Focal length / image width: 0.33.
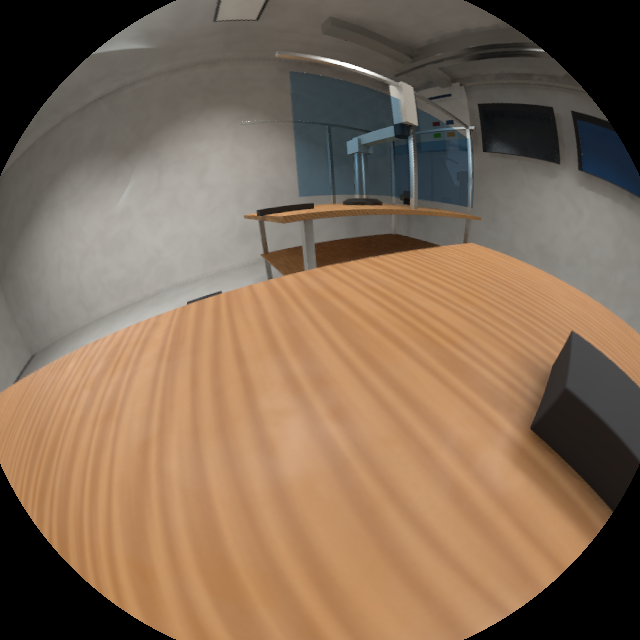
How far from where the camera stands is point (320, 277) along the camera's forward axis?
0.320 meters

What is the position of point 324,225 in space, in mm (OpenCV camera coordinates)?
(77, -1613, 3365)

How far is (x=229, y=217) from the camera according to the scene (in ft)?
8.585

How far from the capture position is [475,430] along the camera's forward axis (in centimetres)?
9.6

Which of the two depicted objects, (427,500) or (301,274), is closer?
(427,500)

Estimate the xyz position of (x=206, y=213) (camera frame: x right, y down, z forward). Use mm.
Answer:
(-1603, -1504, 2426)

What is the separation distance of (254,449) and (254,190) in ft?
10.812

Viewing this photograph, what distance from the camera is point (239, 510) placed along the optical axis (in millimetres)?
71

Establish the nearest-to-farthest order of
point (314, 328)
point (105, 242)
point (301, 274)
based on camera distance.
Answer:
point (314, 328) → point (301, 274) → point (105, 242)

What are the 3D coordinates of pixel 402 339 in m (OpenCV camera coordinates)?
(0.075, 0.018, 0.181)

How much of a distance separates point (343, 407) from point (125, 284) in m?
3.655

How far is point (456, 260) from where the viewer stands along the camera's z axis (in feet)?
1.265

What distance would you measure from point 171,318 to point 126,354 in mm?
85

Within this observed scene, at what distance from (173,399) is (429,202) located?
4.717 metres

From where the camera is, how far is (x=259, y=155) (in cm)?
233.5

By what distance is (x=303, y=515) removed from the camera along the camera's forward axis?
0.233ft

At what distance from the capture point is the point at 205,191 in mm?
2263

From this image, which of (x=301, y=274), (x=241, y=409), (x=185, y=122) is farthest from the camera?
(x=185, y=122)

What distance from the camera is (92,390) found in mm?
127

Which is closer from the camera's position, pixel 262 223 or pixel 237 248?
pixel 262 223

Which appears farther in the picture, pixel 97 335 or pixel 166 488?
pixel 97 335

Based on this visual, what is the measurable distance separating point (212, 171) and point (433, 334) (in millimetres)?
3286

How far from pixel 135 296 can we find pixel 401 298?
11.930 feet
